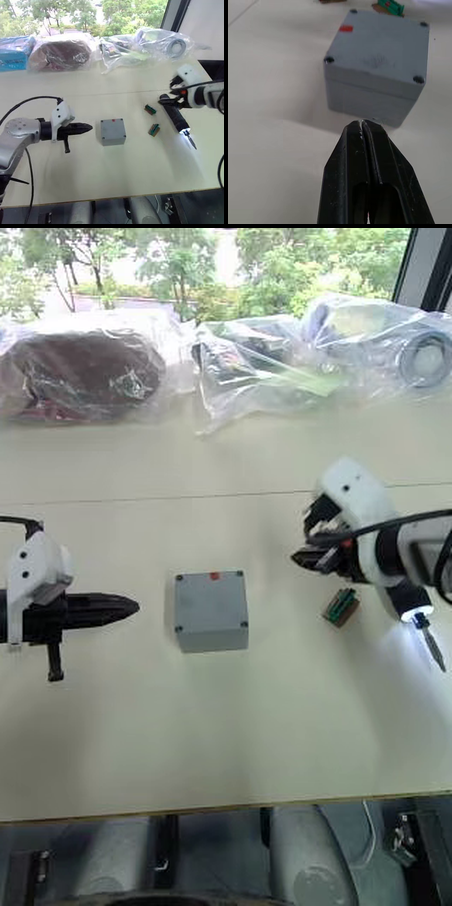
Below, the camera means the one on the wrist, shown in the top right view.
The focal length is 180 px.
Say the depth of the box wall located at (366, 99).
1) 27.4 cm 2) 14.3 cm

2)

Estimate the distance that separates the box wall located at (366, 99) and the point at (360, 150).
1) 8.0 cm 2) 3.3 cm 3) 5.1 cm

1)

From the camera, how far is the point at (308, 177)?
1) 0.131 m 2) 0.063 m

1)

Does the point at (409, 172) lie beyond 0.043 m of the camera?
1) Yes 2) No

1)

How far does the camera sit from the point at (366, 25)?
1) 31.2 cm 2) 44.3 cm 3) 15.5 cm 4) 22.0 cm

3)

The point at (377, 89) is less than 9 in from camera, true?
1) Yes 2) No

1)

